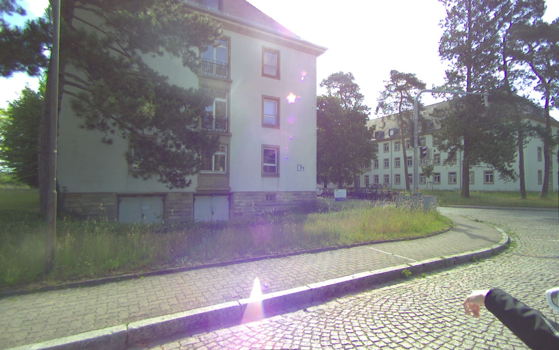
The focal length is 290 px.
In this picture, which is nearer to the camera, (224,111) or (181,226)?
(181,226)

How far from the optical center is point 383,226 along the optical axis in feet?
28.2

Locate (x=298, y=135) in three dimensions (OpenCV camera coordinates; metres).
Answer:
(1.30, -3.09, 22.22)

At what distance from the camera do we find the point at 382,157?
6643 centimetres

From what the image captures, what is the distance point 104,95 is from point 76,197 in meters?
10.5

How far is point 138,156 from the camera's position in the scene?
9875 millimetres

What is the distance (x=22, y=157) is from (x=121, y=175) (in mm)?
32033

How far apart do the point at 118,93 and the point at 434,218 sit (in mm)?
11142

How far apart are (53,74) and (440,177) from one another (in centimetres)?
6062

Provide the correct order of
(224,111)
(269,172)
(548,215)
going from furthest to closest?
(269,172)
(224,111)
(548,215)

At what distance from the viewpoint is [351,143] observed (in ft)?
109

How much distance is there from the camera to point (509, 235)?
9.54 metres

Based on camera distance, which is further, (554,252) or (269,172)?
(269,172)

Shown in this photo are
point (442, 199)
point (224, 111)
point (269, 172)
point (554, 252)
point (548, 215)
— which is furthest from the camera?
point (442, 199)

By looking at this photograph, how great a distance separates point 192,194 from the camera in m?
18.4

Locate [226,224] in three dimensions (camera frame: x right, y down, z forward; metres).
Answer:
(-1.78, 1.47, 9.24)

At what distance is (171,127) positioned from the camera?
415 inches

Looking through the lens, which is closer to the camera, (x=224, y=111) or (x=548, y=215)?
(x=548, y=215)

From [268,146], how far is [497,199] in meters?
20.4

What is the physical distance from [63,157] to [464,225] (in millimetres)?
18612

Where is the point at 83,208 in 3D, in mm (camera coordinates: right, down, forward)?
(-10406, 1559, 15102)

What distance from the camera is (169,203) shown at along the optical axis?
17.3m

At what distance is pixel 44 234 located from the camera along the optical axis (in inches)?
271
